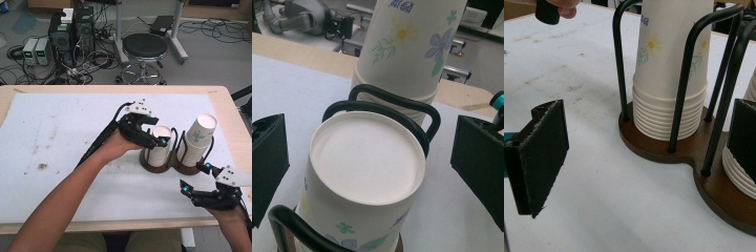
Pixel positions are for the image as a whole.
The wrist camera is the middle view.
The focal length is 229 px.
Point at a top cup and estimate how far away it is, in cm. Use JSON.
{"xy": [366, 173], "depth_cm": 10.7}
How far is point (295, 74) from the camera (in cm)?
38.9
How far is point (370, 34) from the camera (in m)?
0.164
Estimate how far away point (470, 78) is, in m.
1.723
